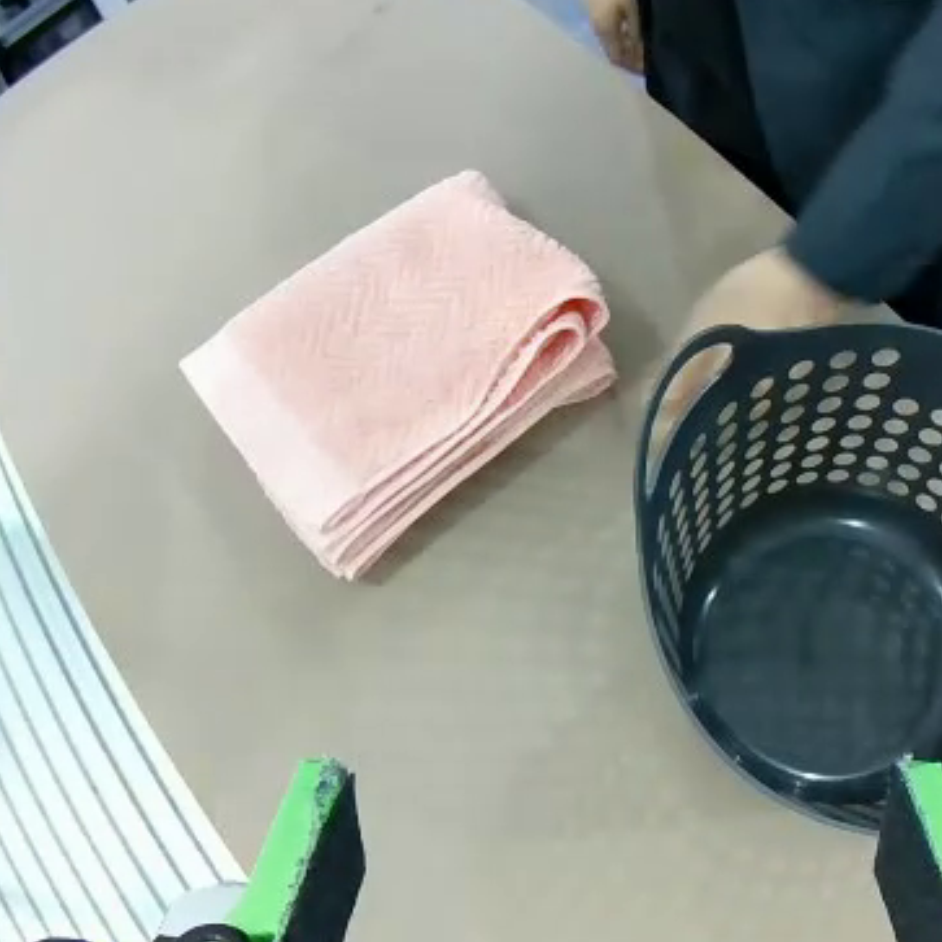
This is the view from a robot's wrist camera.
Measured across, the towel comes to 24.7 cm.
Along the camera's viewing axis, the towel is 59.6 cm out.
